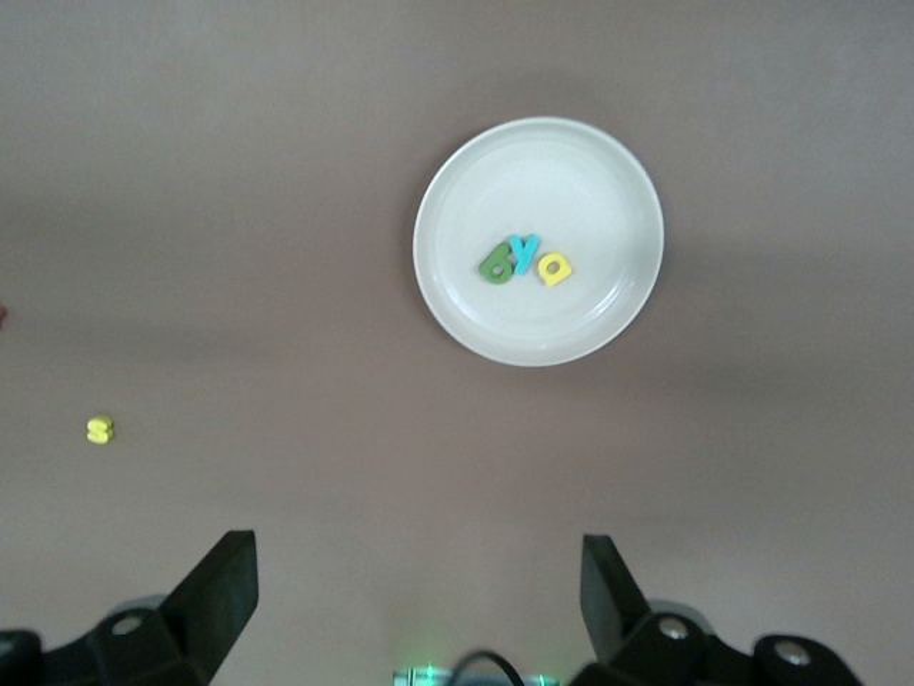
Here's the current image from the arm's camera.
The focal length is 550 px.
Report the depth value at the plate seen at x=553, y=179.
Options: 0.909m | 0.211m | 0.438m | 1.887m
0.438m
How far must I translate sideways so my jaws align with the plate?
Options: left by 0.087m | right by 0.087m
right by 0.087m
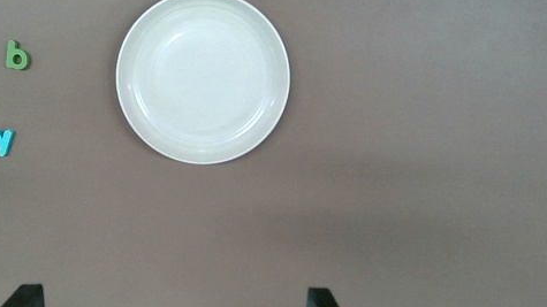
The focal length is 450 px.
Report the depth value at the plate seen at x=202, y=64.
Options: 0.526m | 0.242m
0.526m
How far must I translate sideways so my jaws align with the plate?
Right by 0.006m.
